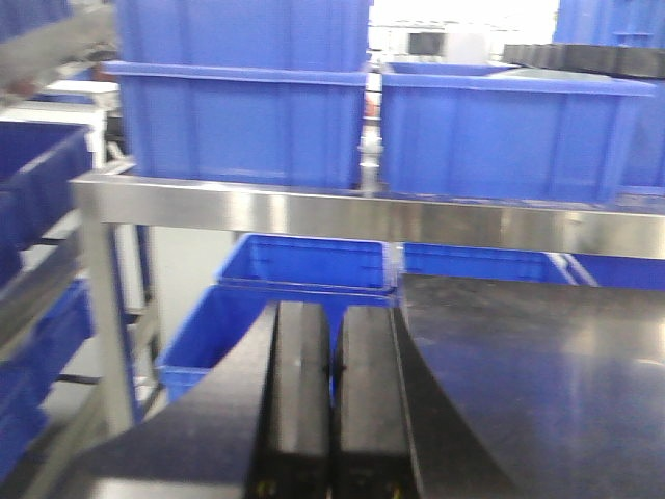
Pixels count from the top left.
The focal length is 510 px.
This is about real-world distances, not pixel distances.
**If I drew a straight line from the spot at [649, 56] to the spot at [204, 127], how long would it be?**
71.5 cm

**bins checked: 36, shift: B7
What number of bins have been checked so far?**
36 bins

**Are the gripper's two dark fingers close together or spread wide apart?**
Close together

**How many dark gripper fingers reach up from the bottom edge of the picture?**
Two

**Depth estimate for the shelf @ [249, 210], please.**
68.6 cm

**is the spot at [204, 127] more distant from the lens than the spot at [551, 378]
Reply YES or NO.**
YES

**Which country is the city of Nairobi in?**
Kenya

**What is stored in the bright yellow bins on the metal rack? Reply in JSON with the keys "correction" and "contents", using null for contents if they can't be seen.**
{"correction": "The bins on the rack are blue, not yellow", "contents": null}

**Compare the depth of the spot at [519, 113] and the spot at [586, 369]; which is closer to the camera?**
The spot at [586, 369]

